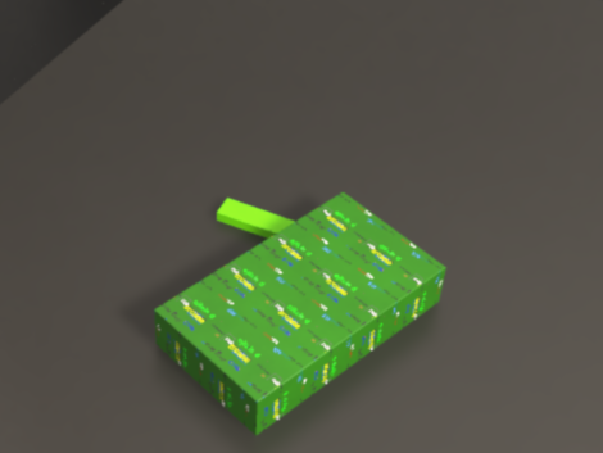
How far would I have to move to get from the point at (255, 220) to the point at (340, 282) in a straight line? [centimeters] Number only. 14
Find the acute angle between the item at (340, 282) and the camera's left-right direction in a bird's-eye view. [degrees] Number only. 44
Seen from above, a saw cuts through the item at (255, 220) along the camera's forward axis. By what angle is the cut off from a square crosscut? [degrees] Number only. 24
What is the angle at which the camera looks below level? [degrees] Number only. 44
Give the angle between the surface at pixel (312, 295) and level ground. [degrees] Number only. 0
